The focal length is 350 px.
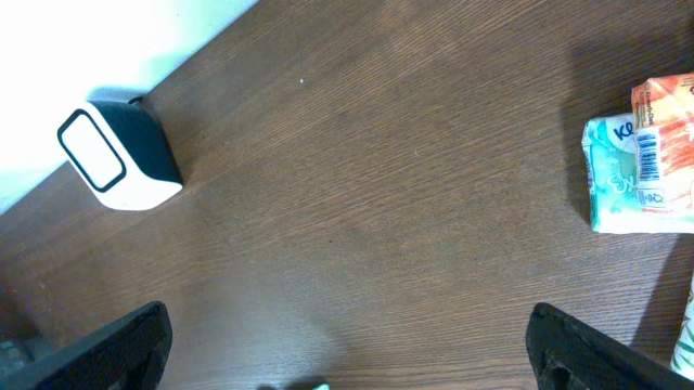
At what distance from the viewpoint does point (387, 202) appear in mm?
319

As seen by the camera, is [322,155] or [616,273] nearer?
[616,273]

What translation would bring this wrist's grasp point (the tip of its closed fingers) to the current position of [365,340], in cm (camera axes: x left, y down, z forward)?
(-2.2, 10.8, 24.7)

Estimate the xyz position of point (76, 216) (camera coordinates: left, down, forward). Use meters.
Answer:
(0.439, 0.037, 0.572)

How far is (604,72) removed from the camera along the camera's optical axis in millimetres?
239

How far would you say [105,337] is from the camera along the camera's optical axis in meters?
0.073

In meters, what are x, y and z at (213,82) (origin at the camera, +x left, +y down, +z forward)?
(0.152, -0.129, 0.407)

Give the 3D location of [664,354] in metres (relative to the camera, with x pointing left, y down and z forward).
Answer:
(-0.216, 0.109, 0.236)

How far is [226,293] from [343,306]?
16.1cm

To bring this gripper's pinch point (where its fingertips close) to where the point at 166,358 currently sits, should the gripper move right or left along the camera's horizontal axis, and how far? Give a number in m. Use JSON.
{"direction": "left", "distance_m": 0.048}

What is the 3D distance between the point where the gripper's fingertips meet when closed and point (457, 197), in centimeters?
22.0

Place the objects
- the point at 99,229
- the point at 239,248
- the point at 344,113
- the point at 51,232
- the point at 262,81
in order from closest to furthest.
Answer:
the point at 344,113
the point at 262,81
the point at 239,248
the point at 99,229
the point at 51,232

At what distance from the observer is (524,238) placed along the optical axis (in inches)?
10.62

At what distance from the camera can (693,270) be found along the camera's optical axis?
226 millimetres

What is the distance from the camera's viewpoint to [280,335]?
391 mm

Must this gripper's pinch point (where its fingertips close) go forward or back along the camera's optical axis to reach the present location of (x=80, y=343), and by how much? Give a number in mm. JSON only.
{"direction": "back", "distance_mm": 24}

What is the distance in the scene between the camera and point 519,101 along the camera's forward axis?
0.264 meters

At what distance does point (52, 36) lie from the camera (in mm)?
322

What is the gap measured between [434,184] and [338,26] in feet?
0.564

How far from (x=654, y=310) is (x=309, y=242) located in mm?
278

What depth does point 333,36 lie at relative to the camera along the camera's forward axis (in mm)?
331

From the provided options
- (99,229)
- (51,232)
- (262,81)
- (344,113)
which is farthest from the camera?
(51,232)

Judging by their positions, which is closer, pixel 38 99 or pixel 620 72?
pixel 620 72

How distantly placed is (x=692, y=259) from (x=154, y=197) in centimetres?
50.9

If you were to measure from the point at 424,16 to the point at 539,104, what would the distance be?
11.7 cm

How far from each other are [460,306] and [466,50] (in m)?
0.210

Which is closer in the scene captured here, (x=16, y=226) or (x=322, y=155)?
(x=322, y=155)
